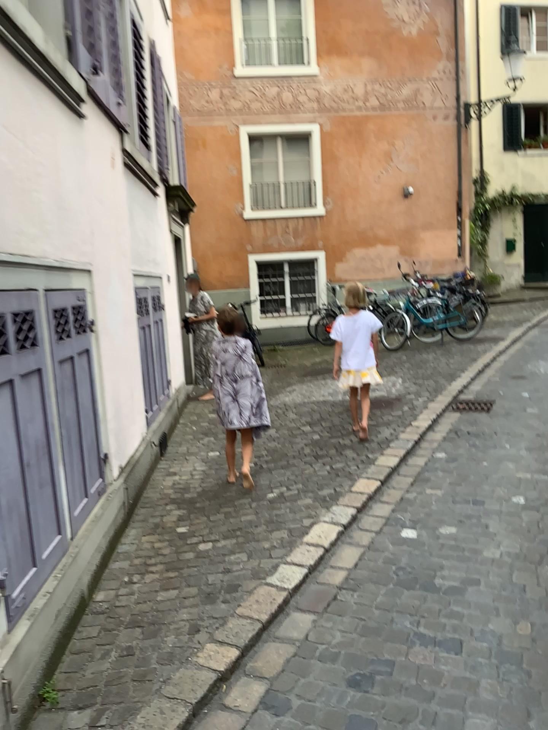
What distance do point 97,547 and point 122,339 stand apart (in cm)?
156

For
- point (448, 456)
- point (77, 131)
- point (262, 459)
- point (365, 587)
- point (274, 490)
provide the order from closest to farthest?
1. point (365, 587)
2. point (77, 131)
3. point (274, 490)
4. point (448, 456)
5. point (262, 459)

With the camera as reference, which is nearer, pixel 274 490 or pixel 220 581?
pixel 220 581

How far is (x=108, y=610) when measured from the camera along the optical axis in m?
2.71

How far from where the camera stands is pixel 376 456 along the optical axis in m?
4.43

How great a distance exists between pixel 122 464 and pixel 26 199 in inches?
77.5

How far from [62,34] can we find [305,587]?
9.45ft

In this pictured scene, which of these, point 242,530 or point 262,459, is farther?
point 262,459

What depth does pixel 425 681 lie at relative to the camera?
84.6 inches

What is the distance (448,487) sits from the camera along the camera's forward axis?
3.84 metres

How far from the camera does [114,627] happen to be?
2568 mm

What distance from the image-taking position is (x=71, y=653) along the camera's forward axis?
2.42 metres

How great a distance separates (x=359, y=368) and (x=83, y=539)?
279 cm

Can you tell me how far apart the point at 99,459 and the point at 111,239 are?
1444mm

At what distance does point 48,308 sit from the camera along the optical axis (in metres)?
2.69

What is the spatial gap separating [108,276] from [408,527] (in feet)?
7.63

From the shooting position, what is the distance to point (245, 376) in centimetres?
405

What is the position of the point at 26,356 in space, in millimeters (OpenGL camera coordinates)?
(-981, 25, -2398)

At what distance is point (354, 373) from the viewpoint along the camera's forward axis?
4.96 m

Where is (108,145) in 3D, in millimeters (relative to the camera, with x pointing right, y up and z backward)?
(-1093, 1427, -4000)

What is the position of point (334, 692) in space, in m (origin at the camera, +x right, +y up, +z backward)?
(0.20, -1.15, -2.12)

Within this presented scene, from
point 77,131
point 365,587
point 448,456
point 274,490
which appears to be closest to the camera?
point 365,587
